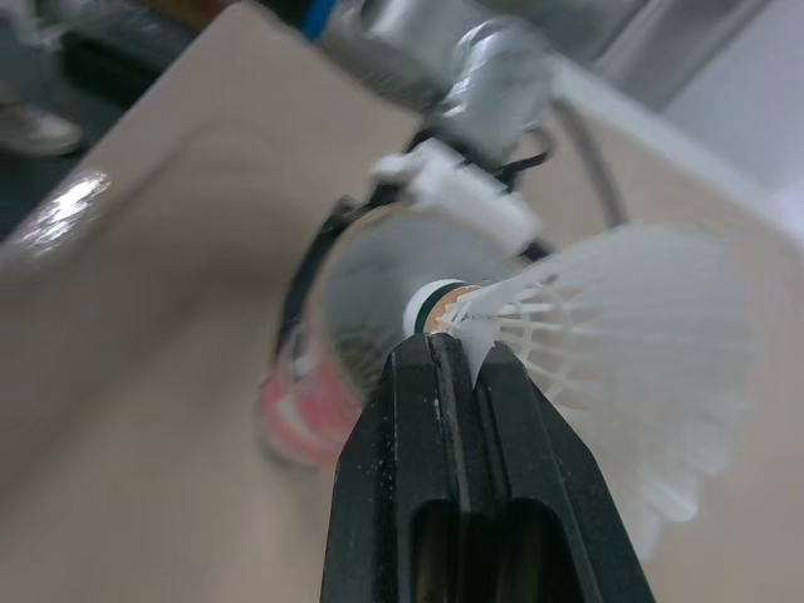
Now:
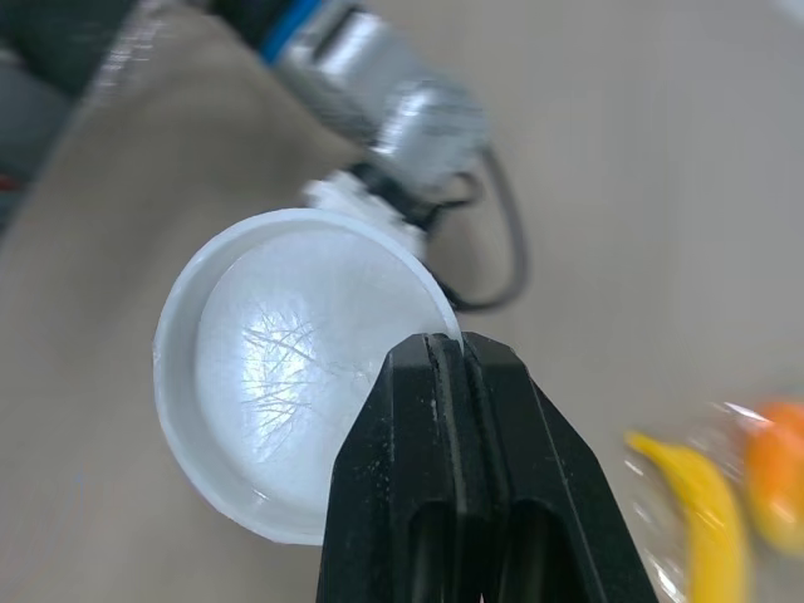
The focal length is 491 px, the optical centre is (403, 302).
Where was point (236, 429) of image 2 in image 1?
moved
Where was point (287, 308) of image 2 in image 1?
moved
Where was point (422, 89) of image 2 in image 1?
moved
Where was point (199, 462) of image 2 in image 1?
moved
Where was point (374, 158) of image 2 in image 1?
moved
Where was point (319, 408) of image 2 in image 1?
out of view
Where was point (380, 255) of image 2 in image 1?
moved
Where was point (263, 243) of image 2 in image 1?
moved
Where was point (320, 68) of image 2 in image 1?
moved
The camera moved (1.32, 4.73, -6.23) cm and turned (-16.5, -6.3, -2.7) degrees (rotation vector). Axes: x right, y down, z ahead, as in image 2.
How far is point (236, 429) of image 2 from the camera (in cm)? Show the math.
In image 1: it moved, so can't triangulate
Depth by eye ≈ 11.1 cm
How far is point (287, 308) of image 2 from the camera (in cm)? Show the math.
In image 1: it moved, so can't triangulate
Depth by eye ≈ 11.2 cm
